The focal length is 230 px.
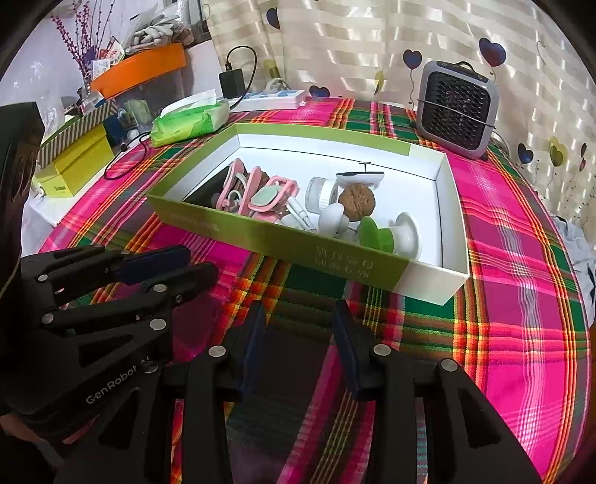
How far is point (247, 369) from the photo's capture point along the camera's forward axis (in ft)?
0.238

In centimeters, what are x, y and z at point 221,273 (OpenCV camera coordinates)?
(-5.1, 1.6, 15.1)

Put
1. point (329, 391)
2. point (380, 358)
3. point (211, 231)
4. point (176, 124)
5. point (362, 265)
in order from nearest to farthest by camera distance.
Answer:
1. point (380, 358)
2. point (329, 391)
3. point (362, 265)
4. point (211, 231)
5. point (176, 124)

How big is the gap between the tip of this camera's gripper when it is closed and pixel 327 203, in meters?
0.076

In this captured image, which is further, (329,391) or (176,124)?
(176,124)

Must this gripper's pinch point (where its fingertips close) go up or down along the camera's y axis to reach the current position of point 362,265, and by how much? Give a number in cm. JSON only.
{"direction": "up", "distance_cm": 2.8}

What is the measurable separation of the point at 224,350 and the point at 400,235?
113mm

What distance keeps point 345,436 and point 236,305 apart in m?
0.099

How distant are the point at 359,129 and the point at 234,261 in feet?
0.886

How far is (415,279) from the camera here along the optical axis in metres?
0.113

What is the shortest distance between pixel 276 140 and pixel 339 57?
0.306 metres

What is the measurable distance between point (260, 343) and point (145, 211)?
0.206 meters

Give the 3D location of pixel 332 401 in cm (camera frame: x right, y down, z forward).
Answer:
(1.8, 7.7, 9.7)

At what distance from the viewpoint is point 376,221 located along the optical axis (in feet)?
0.557

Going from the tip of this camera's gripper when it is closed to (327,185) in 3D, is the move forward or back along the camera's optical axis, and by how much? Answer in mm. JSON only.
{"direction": "forward", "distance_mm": 30}

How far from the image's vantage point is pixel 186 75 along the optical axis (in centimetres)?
44.3

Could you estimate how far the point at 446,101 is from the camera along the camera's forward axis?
0.213 meters

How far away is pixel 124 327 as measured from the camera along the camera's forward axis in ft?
0.220

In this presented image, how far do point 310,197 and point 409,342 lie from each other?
0.115m

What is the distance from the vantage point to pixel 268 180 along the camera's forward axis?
179 millimetres

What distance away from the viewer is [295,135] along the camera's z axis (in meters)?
0.230

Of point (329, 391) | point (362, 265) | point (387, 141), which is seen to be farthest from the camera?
point (387, 141)

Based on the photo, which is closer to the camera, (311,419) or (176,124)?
(311,419)

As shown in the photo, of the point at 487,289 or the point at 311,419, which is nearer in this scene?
the point at 311,419

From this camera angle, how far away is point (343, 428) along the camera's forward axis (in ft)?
0.285

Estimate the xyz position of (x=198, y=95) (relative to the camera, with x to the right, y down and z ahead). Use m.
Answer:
(-0.167, -0.261, 0.298)

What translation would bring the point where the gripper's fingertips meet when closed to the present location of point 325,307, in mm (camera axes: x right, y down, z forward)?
(15, -2, 2)
